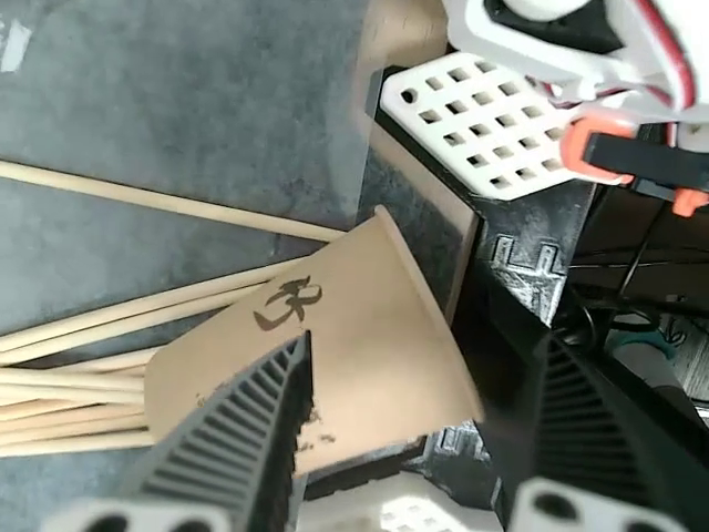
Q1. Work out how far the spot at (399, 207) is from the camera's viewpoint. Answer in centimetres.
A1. approximately 17.1cm

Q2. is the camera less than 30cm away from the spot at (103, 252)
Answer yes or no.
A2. yes

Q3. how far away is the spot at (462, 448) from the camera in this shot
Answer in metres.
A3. approximately 0.183m

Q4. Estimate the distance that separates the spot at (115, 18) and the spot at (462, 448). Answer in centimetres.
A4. approximately 18.7cm

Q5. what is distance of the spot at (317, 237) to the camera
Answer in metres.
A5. approximately 0.173m

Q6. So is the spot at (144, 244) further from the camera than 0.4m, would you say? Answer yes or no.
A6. no

